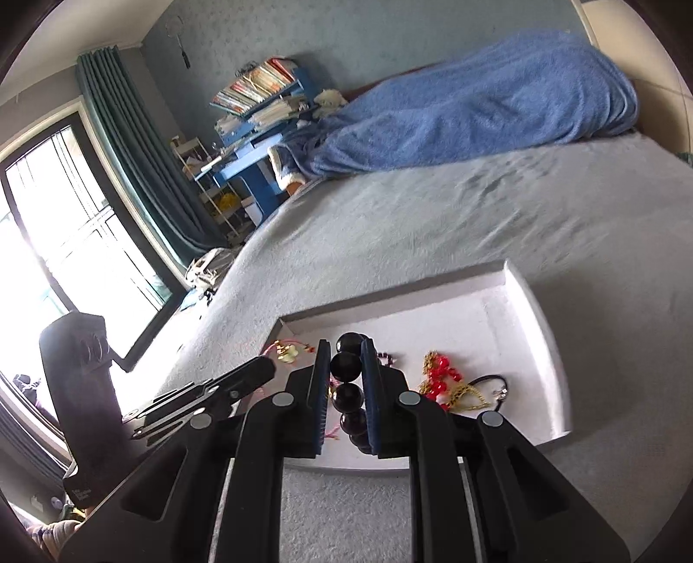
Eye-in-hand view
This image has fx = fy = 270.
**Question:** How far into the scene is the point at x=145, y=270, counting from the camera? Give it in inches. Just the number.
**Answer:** 65.8

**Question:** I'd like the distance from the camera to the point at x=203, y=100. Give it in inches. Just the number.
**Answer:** 60.5

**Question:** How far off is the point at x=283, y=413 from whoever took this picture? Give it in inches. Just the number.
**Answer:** 2.8

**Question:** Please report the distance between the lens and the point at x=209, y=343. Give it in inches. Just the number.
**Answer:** 17.0

